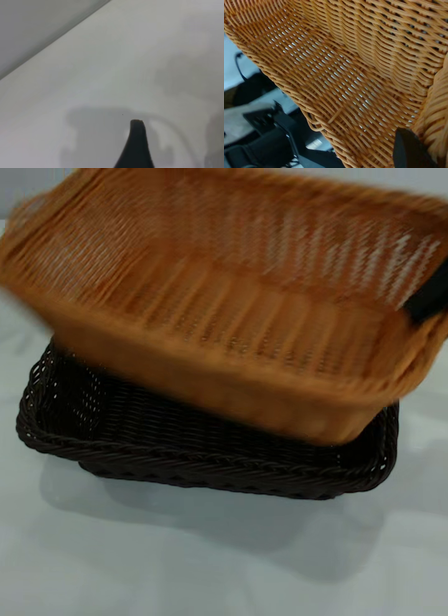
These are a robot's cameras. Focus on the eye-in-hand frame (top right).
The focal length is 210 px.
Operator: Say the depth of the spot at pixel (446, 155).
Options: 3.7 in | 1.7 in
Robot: 3.7 in
